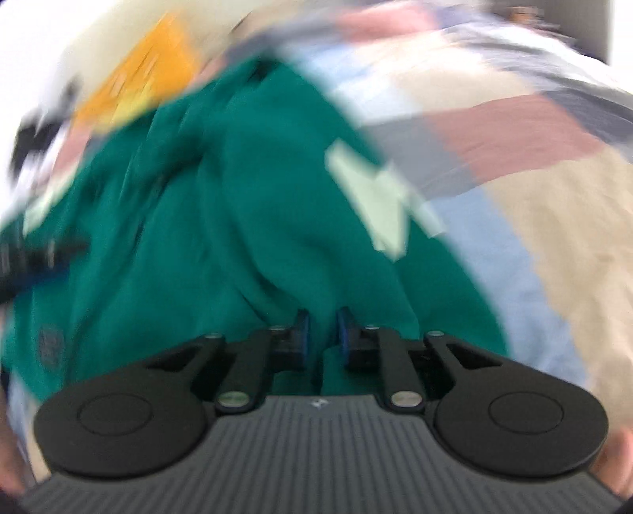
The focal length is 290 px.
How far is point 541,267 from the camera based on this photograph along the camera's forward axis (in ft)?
0.573

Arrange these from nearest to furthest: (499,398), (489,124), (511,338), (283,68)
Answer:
1. (499,398)
2. (511,338)
3. (489,124)
4. (283,68)

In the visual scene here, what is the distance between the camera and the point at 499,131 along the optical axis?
293mm

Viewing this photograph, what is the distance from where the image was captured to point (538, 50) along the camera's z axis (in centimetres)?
42.9

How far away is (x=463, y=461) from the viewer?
37 millimetres

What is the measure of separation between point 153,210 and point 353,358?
1.048 feet

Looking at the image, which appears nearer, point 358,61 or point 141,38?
point 358,61

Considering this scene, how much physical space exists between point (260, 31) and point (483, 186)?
752 millimetres

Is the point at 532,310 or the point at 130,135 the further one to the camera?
the point at 130,135

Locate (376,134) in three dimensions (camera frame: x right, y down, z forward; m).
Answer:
(0.066, -0.136, 0.339)

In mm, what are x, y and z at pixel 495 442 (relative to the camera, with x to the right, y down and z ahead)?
(33, 37, 39)

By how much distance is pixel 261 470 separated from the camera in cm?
3.7

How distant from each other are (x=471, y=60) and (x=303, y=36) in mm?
431

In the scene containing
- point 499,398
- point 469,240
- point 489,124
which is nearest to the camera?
point 499,398

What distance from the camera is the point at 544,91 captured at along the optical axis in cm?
33.2

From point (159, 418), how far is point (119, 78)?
125.3cm

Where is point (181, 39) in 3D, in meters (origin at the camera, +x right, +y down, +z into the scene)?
(-0.506, -0.741, 0.771)

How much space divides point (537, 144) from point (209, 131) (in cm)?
38.1

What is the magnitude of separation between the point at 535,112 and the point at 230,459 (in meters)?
0.470

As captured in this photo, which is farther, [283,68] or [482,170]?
[283,68]

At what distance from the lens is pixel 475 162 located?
263mm

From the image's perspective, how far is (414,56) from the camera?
1.717 feet

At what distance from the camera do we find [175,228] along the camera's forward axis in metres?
0.271
